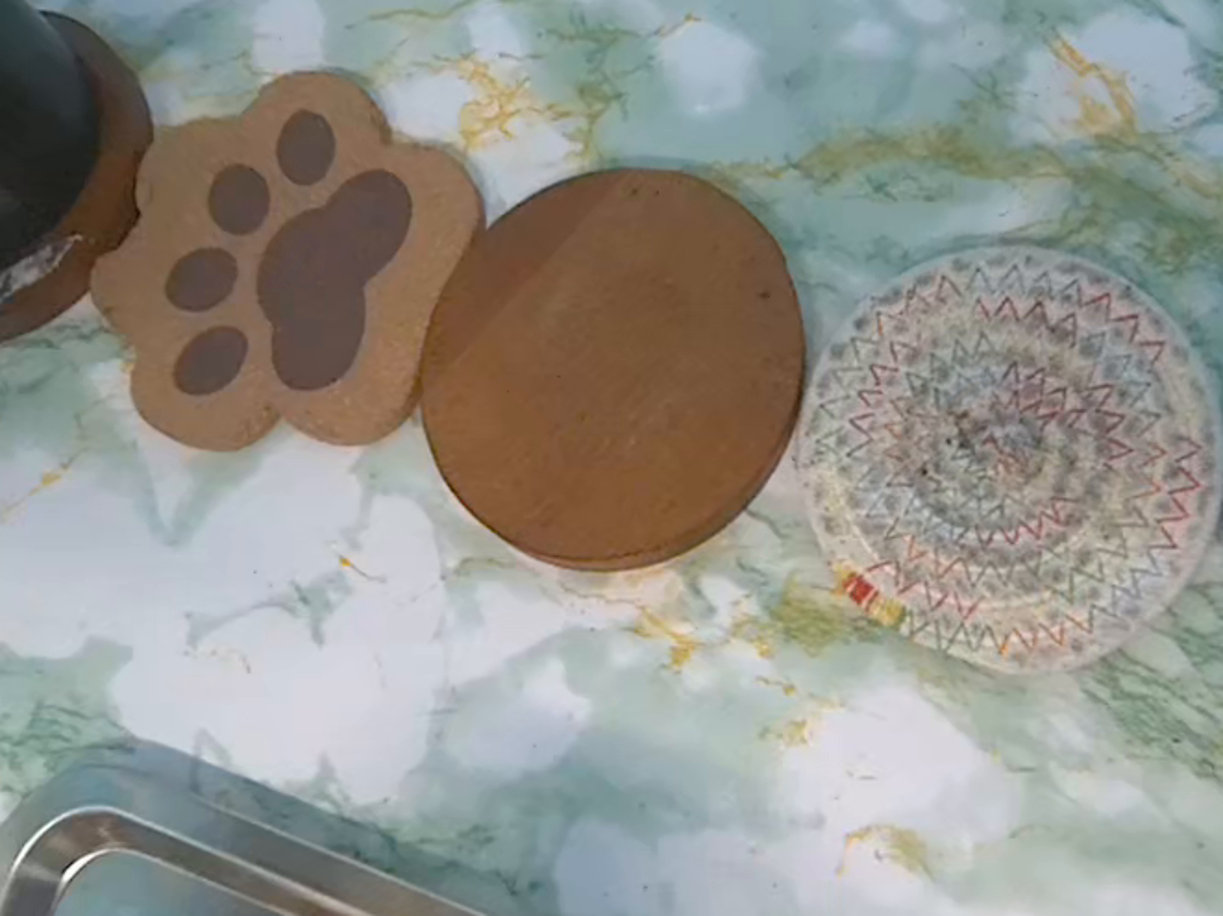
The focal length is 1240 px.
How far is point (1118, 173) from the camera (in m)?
0.341
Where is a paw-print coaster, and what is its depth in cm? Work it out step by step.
Location: (284, 265)
Endpoints: (212, 449), (352, 81)
Apparent size = sqrt((352 - 212)^2 + (449 - 81)^2) = 394 px
True size ≈ 11.8 cm
Depth = focal length * true size / apparent size = 1240 * 11.8 / 394 = 37.1 cm
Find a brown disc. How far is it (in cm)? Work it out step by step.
Location: (617, 343)
Endpoints: (613, 169), (613, 569)
Apparent size = 569 - 169 = 400 px
True size ≈ 11.1 cm
Depth = focal length * true size / apparent size = 1240 * 11.1 / 400 = 34.4 cm
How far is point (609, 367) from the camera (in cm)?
34.5
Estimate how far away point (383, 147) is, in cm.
38.7
